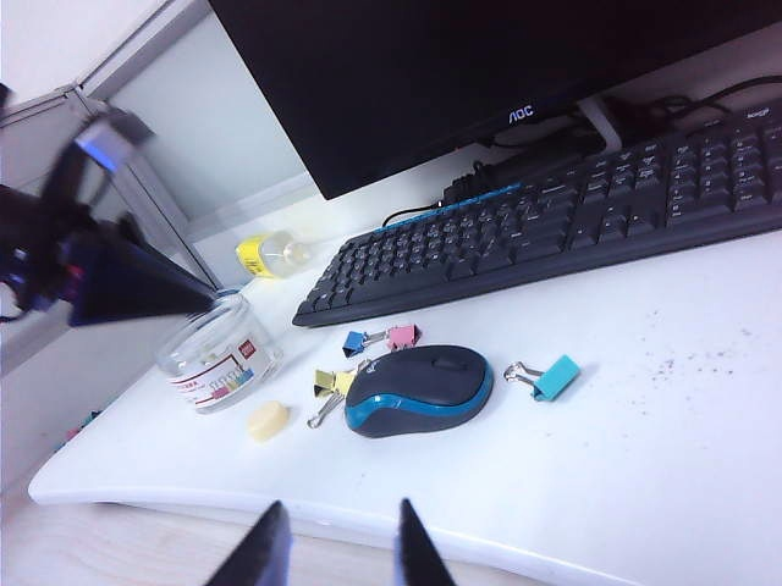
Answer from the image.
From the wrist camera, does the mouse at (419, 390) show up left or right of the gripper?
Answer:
right
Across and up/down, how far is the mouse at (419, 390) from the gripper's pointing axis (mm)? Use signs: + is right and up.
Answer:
[18, -134]
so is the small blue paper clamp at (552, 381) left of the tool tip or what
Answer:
No
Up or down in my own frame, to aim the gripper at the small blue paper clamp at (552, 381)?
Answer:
down
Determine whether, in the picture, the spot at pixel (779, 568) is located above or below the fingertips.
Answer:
Below
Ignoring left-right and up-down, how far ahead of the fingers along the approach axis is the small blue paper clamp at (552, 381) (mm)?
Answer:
166
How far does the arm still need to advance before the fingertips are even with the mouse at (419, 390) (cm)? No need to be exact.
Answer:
18
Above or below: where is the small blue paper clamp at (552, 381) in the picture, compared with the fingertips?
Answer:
Above
